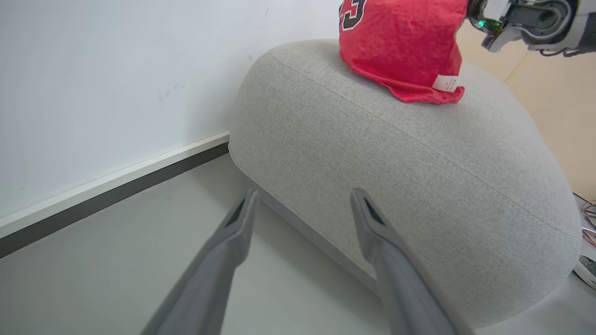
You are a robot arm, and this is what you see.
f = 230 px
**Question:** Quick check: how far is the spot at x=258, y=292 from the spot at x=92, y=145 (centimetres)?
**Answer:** Around 37.0 centimetres, point to point.

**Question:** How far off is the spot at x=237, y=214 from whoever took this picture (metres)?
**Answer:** Somewhere near 0.089 metres.

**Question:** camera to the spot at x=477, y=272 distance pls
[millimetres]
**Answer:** 272 millimetres, roughly.

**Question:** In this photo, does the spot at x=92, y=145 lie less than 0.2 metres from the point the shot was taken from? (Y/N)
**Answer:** N

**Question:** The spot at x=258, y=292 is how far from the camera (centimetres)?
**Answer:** That's 40.1 centimetres.

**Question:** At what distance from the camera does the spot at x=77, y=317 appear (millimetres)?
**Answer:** Depth: 298 millimetres.

